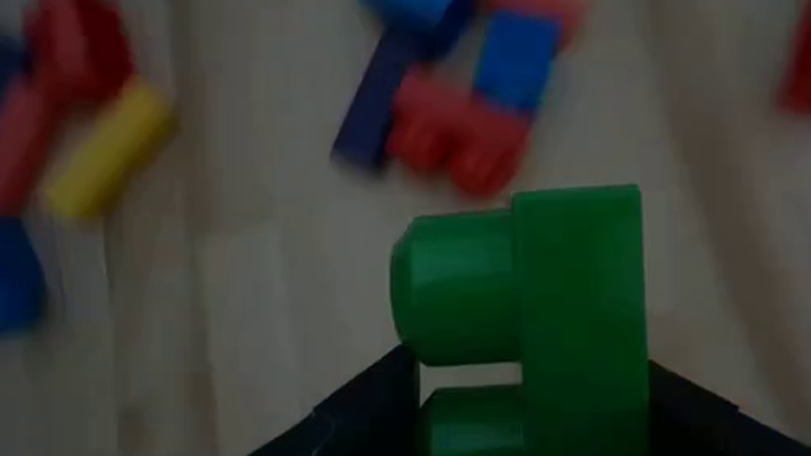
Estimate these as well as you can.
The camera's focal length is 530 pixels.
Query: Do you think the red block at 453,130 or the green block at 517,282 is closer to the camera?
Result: the green block
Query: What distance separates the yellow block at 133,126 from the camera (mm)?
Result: roughly 268 millimetres
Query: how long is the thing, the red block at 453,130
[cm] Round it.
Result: roughly 7 centimetres
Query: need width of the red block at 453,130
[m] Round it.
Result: roughly 0.03 metres
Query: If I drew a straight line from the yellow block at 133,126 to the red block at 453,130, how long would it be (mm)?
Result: roughly 168 millimetres
